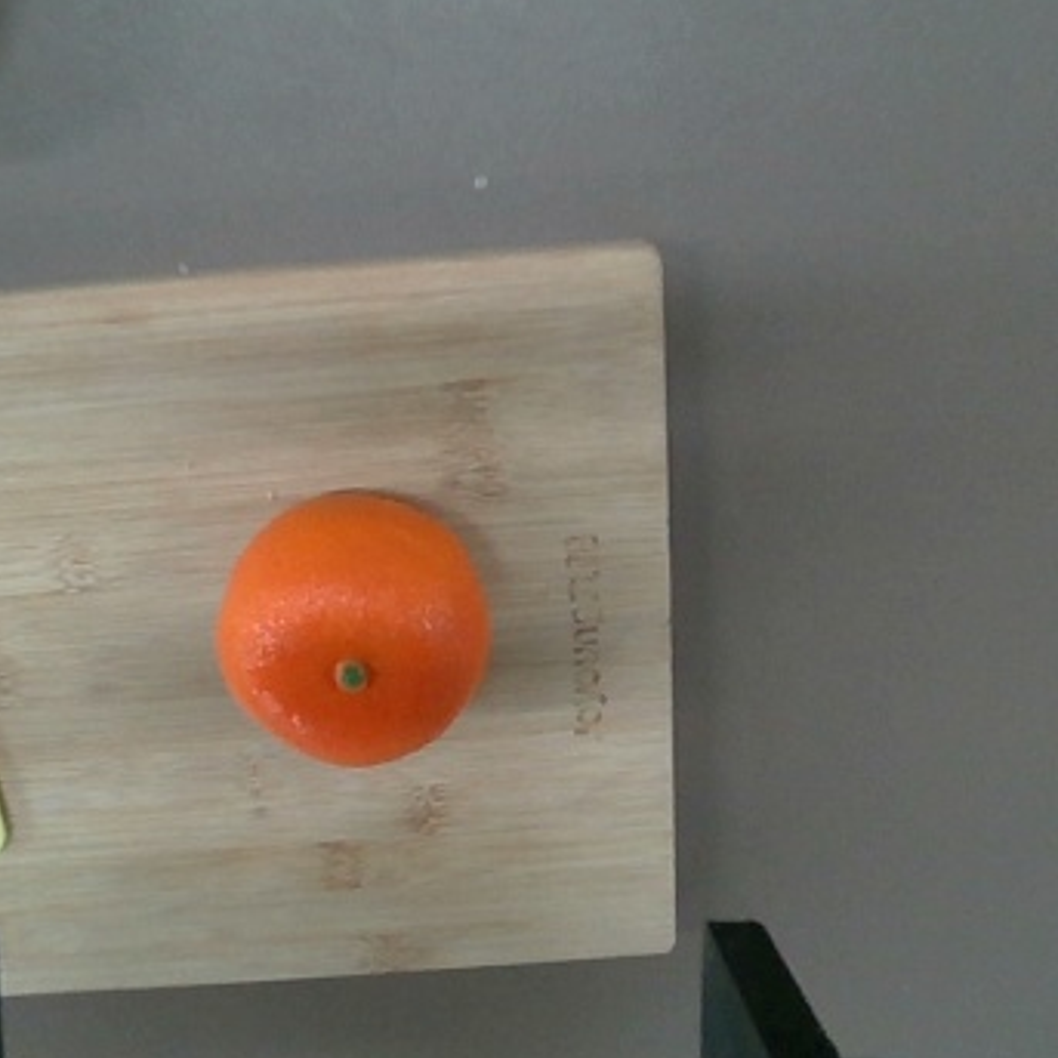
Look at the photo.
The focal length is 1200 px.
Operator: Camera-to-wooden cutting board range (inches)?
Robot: ~13.8 inches
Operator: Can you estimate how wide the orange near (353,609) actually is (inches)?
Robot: ~2.8 inches
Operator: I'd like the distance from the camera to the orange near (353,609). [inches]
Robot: ~12.2 inches
